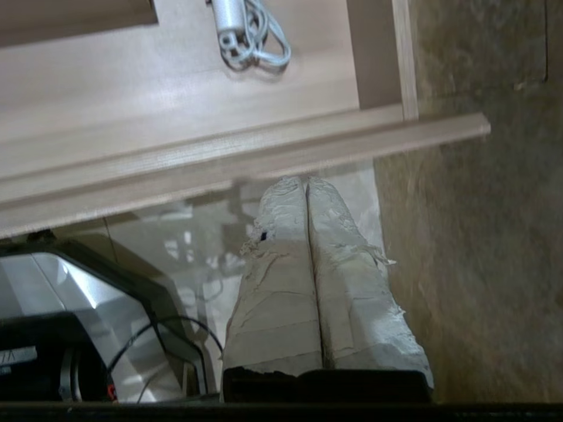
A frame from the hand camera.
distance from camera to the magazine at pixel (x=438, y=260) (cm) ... no magazine visible
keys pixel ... can't see any keys
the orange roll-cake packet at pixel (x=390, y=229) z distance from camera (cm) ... not visible
